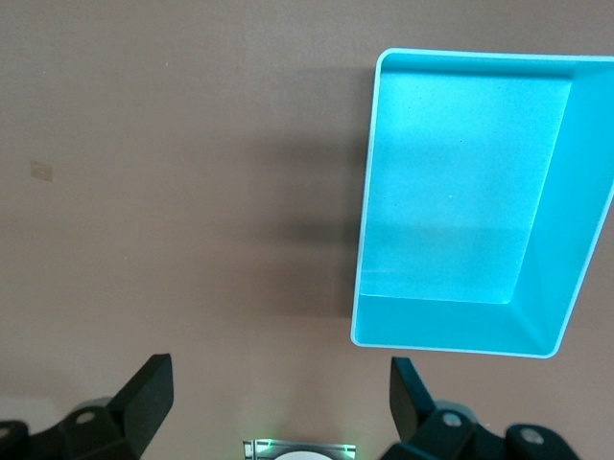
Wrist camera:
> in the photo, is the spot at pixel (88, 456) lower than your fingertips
yes
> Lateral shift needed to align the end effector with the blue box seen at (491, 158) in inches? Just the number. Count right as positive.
9.3
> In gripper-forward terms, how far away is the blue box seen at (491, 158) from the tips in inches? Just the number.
11.9
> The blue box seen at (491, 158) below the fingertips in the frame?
no
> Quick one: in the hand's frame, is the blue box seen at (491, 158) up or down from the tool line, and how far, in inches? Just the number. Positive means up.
4.5
